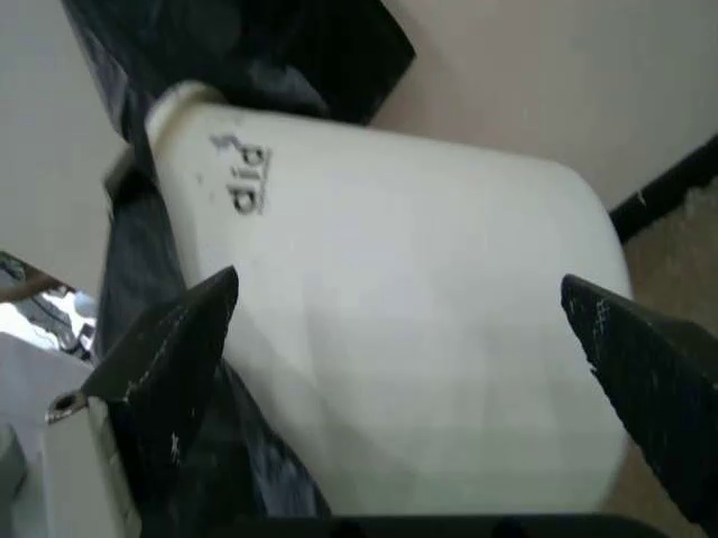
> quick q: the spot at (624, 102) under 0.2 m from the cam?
no
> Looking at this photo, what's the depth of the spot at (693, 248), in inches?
19.2
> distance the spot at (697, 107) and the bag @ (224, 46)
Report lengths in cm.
57.4
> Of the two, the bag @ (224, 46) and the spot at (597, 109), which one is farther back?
spot at (597, 109)
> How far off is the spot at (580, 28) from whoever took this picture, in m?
0.406
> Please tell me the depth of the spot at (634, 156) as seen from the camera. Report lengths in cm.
49.1
